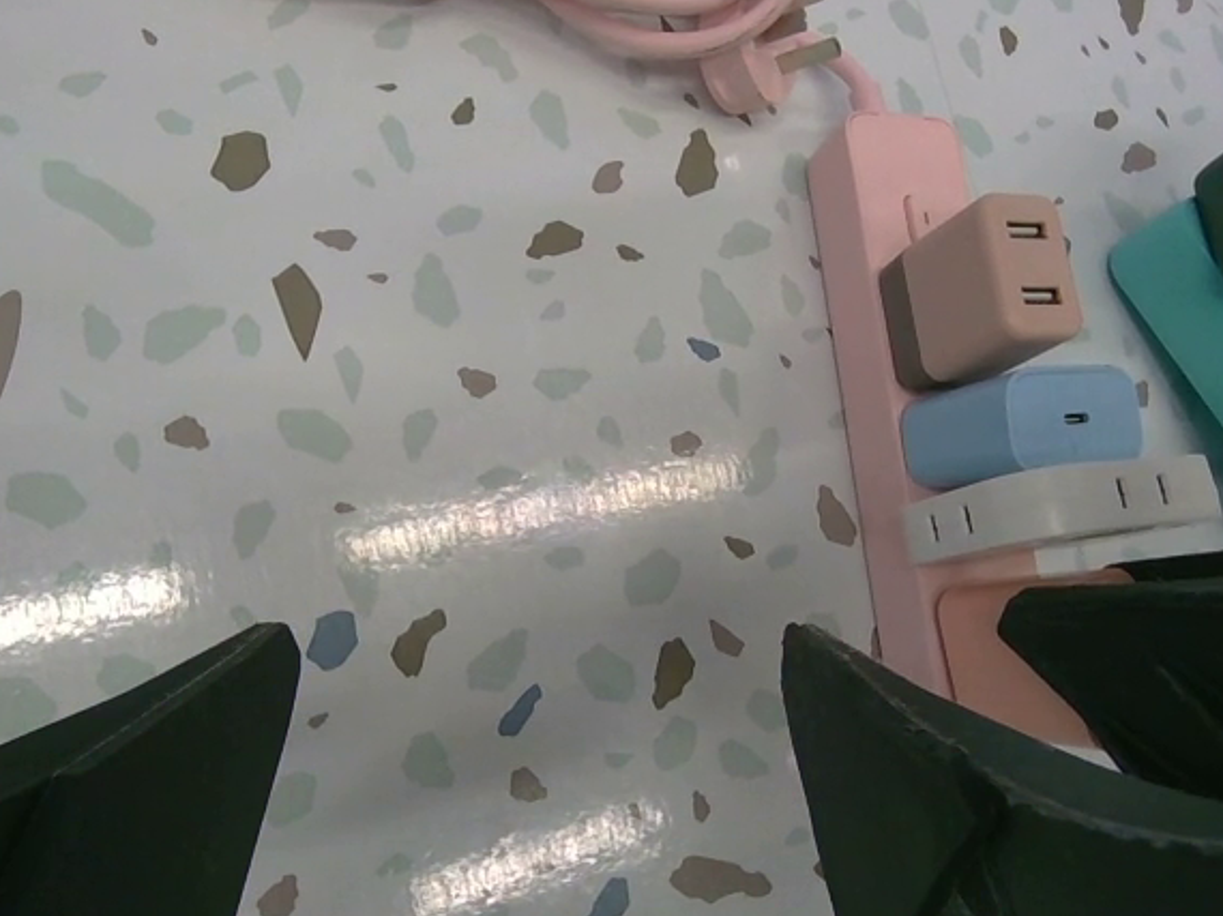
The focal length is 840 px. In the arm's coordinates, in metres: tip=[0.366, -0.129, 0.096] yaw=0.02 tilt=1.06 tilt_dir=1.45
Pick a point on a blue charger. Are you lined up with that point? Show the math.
Blue charger: pixel (1028, 419)
Where the gripper would land, going straight down: (470, 651)
Error right in the image ~ 0.128 m
Error up in the image ~ 0.056 m
Image right, in the arm's axes = (cos(yaw), sin(yaw)) = (cos(0.02), sin(0.02)) = (1.000, 0.020)
Image up, in the arm's axes = (-sin(yaw), cos(yaw)) = (-0.020, 1.000)
Move = error right * image right + error up * image up = 0.128 * (1.000, 0.020) + 0.056 * (-0.020, 1.000) = (0.127, 0.059) m
Target = tip + move = (0.366, -0.129) + (0.127, 0.059) = (0.493, -0.070) m
Distance to move = sqrt(0.127**2 + 0.059**2) = 0.140 m
Lined up (within 0.02 m)? 0.140 >= 0.02, so no
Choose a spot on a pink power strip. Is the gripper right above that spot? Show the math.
Pink power strip: pixel (885, 179)
Where the gripper would land, going straight down: (470, 651)
Error right in the image ~ 0.123 m
Error up in the image ~ 0.147 m
Image right, in the arm's axes = (cos(yaw), sin(yaw)) = (cos(0.02), sin(0.02)) = (1.000, 0.020)
Image up, in the arm's axes = (-sin(yaw), cos(yaw)) = (-0.020, 1.000)
Move = error right * image right + error up * image up = 0.123 * (1.000, 0.020) + 0.147 * (-0.020, 1.000) = (0.120, 0.149) m
Target = tip + move = (0.366, -0.129) + (0.120, 0.149) = (0.486, 0.020) m
Distance to move = sqrt(0.120**2 + 0.149**2) = 0.191 m
Lined up (within 0.02 m)? 0.191 >= 0.02, so no
